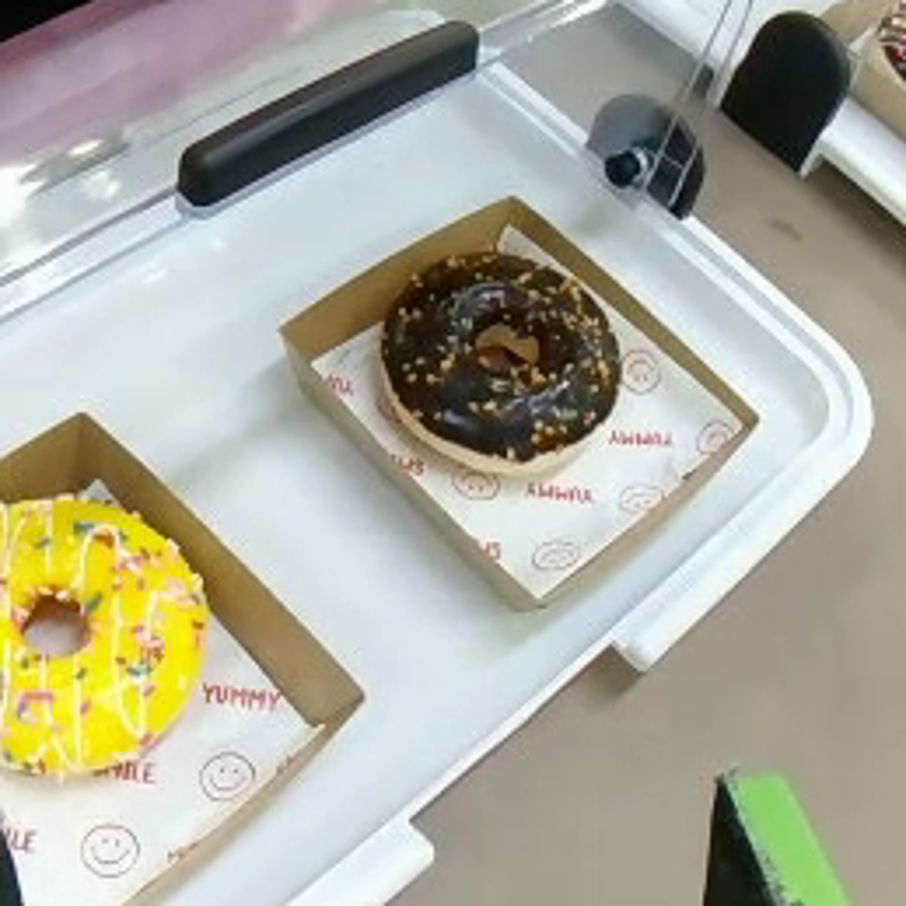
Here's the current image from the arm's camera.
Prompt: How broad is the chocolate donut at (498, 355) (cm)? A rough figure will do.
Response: The chocolate donut at (498, 355) has a width of 9 cm.

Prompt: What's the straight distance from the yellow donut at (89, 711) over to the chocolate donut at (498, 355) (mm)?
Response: Going straight from the yellow donut at (89, 711) to the chocolate donut at (498, 355) covers 208 mm.

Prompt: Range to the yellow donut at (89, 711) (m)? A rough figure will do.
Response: Along the camera's viewing axis, the yellow donut at (89, 711) is 0.38 m out.

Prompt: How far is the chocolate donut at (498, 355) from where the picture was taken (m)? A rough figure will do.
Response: The z-distance from the camera to the chocolate donut at (498, 355) is 0.48 m.

